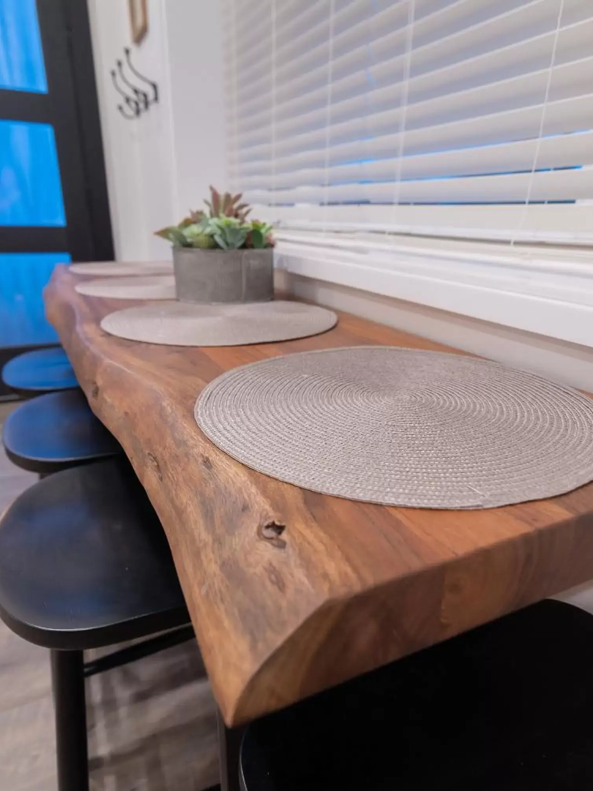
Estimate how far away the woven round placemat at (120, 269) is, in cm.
165.6
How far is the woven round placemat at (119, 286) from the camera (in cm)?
123.0
